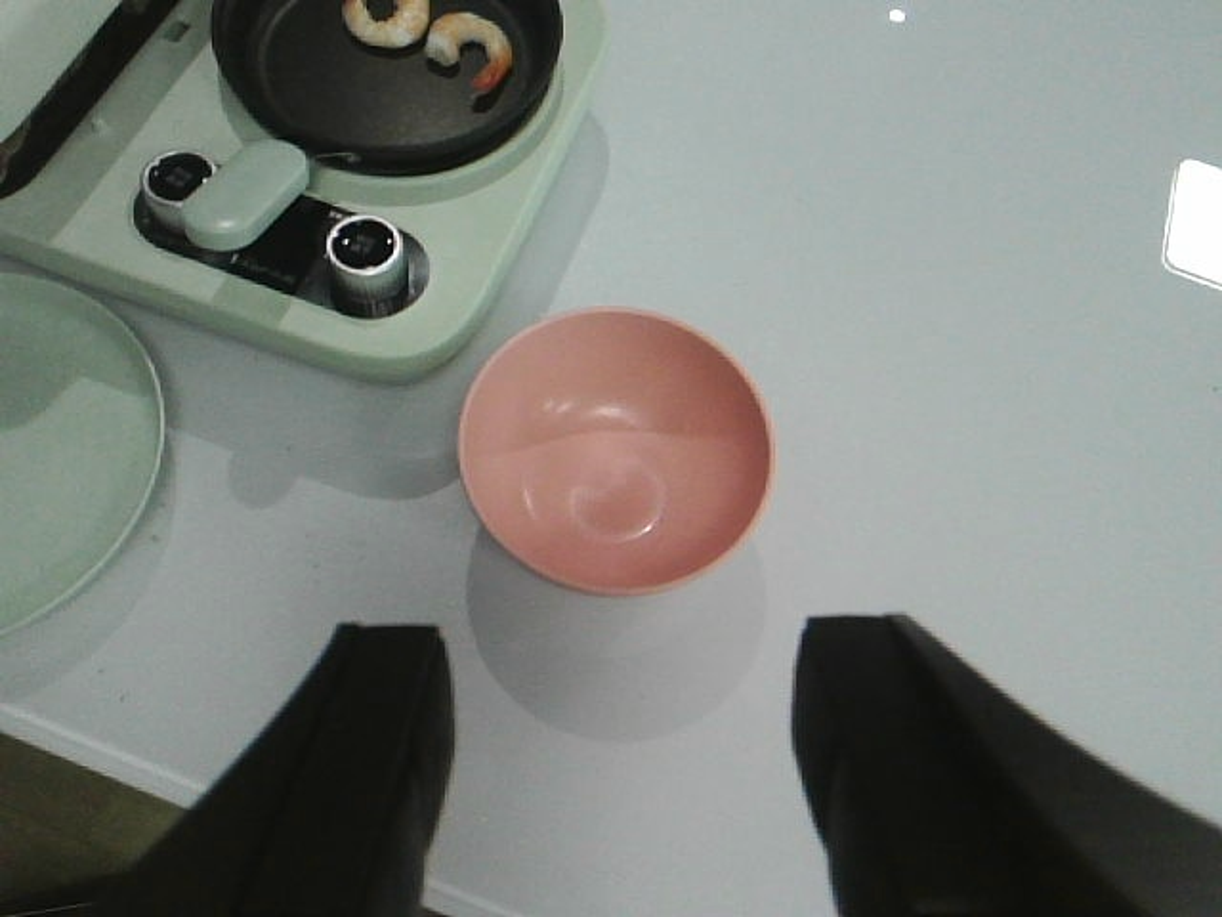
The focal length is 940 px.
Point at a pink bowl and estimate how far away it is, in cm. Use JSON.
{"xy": [617, 434], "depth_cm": 44.5}
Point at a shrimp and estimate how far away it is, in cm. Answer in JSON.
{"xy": [482, 33], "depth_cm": 47.9}
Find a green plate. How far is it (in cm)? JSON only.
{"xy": [83, 411], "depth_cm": 43.7}
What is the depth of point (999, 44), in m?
0.597
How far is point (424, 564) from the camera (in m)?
0.429
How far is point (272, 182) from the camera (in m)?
0.388
